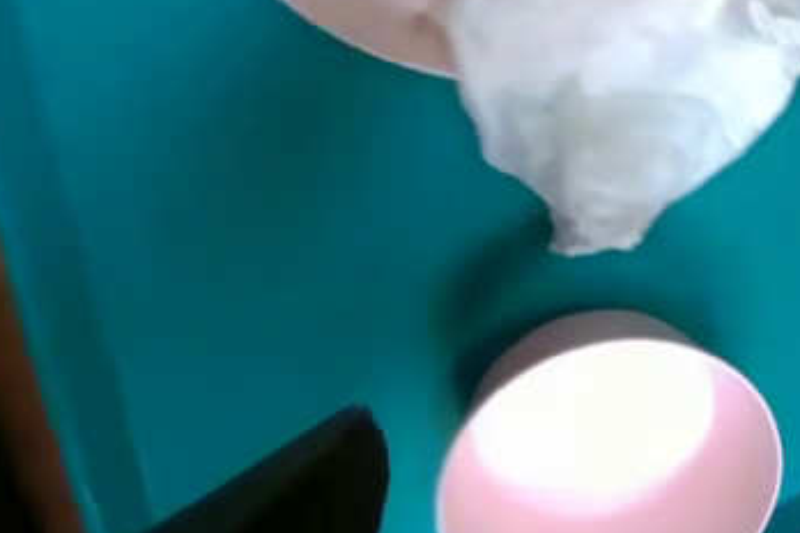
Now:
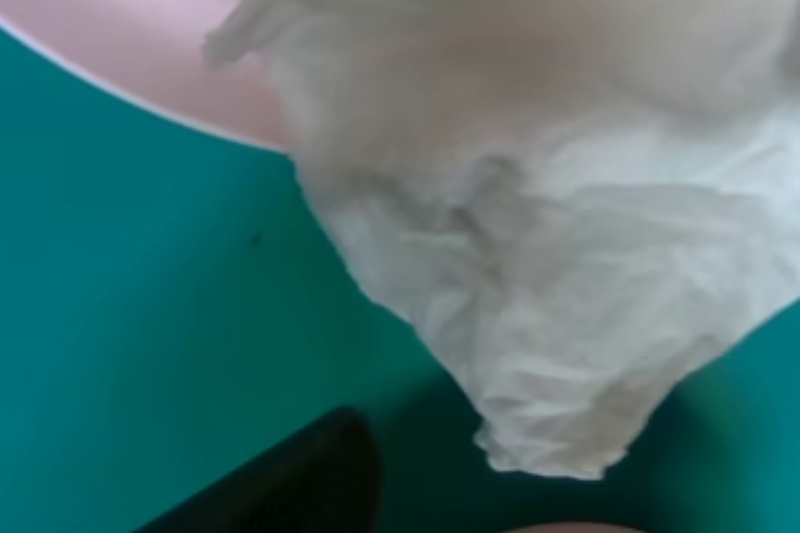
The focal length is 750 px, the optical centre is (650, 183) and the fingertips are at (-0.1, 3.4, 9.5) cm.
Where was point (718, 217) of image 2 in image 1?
[687, 108]
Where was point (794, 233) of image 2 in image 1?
[730, 119]
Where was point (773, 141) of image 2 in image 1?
[715, 65]
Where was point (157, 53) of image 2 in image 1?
[381, 25]
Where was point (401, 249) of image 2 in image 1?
[518, 125]
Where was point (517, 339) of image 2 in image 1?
[584, 172]
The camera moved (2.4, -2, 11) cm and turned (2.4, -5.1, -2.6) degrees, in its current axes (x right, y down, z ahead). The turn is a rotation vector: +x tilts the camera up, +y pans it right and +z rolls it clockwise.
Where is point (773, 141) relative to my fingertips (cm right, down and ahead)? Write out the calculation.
Match in image 1: (715, 65)
Lens distortion: too large to triangulate
Estimated depth ≈ 12.6 cm
Right of the camera = (x - centre x) · depth / focal length = (773 - 650) · 12.6 / 750 = 2.1 cm
Down from the camera = (y - centre y) · depth / focal length = (141 - 183) · 12.6 / 750 = -0.7 cm
Offset = (right, down, depth) - fingertips = (2.1, -0.7, 12.6) - (-0.1, 3.4, 9.5) = (2.2, -4.1, 3.1) cm
Would closing now pinch that exact spot? no
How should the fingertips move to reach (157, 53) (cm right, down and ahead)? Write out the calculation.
Match in image 1: (381, 25)
Lens distortion: small
Corrected for the turn = (381, 25) rotated by (-2.4, 5.1, 2.6) degrees = (462, 51)
Disparity in x = 462 - 157 = 305 px
Pixels from centre = 462 - 650 = -188 px
Depth = (focal length · move right - pixels from centre · move ahead) / disparity = (750 · 2.4 - (-188) · 11) / 305 = (1800 - (-2068)) / 305 = 3868 / 305 = 12.7 cm
Right of the camera ≈ -8.5 cm
Down from the camera ≈ -2.2 cm
Offset = (right, down, depth) - fingertips = (-8.5, -2.2, 12.7) - (-0.1, 3.4, 9.5) = (-8.4, -5.6, 3.2) cm
Would closing now pinch that exact spot? no
